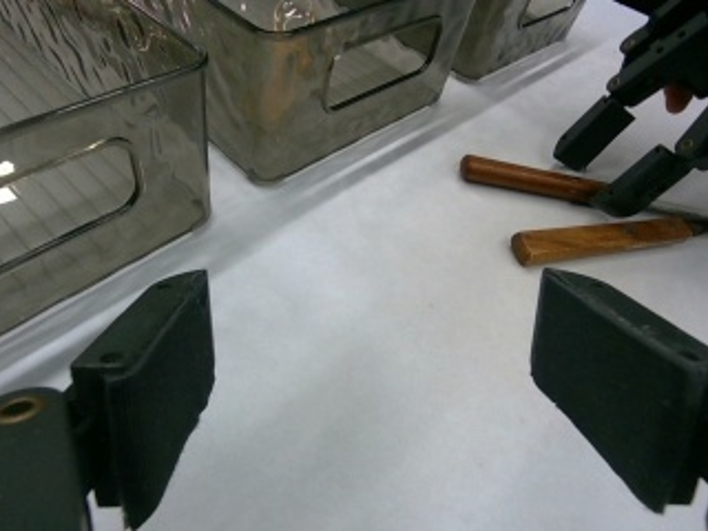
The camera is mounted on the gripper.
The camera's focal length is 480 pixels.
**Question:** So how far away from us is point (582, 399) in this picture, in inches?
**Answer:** 3.4 in

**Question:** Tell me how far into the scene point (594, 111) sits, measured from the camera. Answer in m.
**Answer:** 0.269 m

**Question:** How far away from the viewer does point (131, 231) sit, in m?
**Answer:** 0.179 m

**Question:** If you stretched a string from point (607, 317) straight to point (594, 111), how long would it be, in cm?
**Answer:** 22.9 cm

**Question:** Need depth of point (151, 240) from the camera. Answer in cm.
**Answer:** 19.1 cm

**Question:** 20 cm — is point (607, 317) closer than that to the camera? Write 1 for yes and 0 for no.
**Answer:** 1

